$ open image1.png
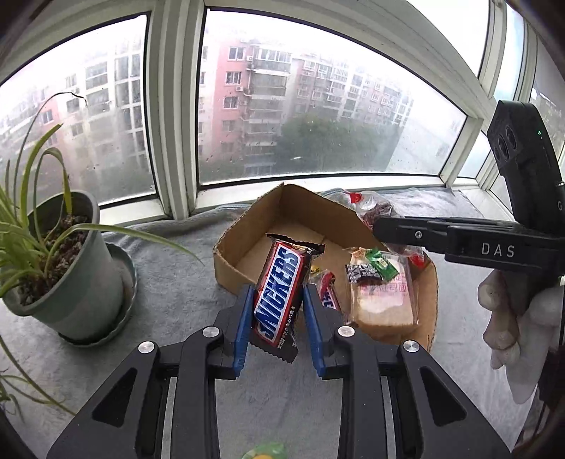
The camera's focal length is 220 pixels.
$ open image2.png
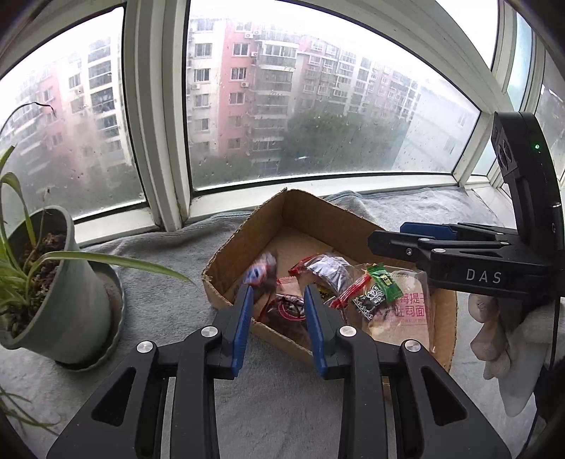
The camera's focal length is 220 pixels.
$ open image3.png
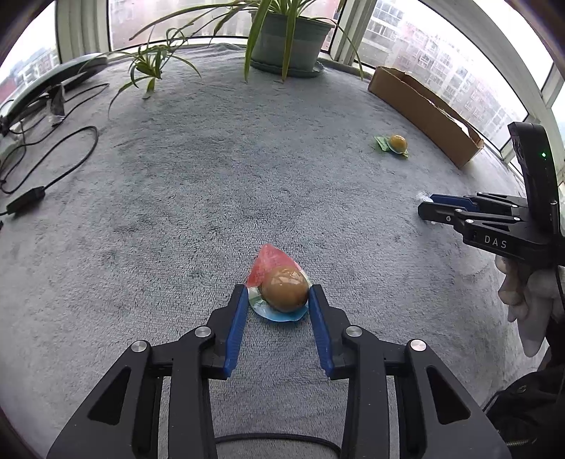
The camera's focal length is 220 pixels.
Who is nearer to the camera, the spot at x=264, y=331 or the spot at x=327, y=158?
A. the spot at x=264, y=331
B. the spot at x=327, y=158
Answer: A
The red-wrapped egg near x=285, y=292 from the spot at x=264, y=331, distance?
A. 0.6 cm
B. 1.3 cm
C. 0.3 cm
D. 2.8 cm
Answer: D
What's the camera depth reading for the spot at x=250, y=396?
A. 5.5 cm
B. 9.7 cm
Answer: B
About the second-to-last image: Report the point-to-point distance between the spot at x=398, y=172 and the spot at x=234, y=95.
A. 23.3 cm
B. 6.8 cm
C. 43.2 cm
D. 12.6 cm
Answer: C
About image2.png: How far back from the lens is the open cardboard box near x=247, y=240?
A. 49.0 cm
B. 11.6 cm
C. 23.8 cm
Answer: C
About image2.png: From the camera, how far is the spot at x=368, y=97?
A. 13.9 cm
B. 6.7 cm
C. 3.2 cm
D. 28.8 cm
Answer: D
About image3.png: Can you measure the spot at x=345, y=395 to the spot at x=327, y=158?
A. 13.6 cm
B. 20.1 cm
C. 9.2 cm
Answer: B
